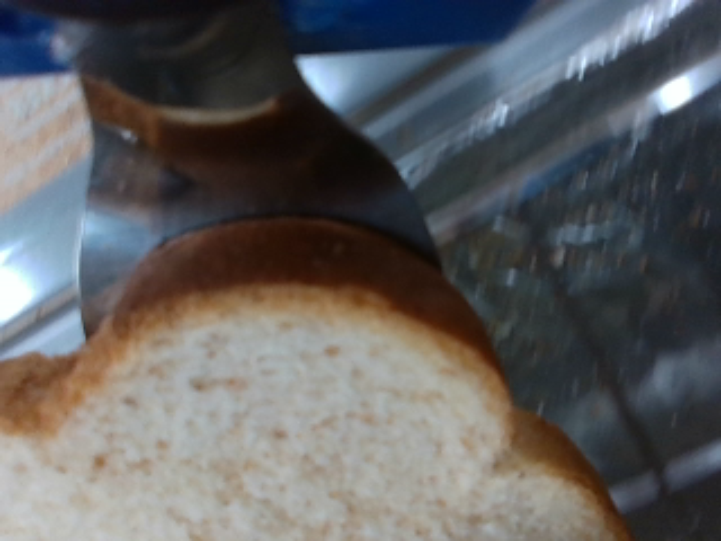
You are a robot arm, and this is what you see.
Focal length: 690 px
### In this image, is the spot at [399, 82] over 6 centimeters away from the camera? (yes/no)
yes

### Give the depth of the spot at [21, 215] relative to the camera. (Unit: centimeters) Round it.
16 centimeters

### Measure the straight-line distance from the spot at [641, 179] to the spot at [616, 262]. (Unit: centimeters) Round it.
2 centimeters

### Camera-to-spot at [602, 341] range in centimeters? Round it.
17 centimeters

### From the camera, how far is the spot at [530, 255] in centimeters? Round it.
16 centimeters

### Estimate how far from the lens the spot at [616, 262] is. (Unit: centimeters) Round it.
16 centimeters

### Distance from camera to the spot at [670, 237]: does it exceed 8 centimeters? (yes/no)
yes

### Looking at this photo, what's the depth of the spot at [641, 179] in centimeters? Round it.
15 centimeters

